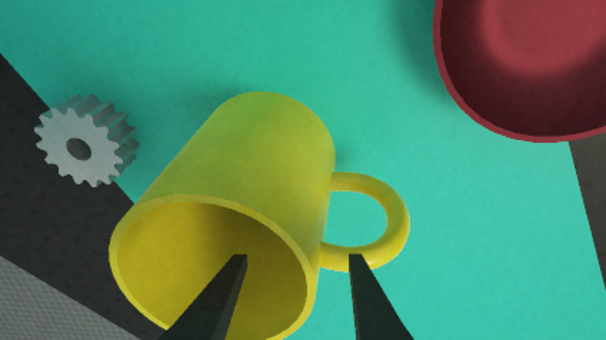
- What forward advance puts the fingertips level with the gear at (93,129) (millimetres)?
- That'd be 75 mm.
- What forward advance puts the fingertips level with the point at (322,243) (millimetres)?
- That'd be 10 mm.
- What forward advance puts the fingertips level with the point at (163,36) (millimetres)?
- That'd be 82 mm.
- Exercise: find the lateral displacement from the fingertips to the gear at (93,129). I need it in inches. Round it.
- 4 in left, roughly.
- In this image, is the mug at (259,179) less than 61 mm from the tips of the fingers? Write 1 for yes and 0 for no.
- 1
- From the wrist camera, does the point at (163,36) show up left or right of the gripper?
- left
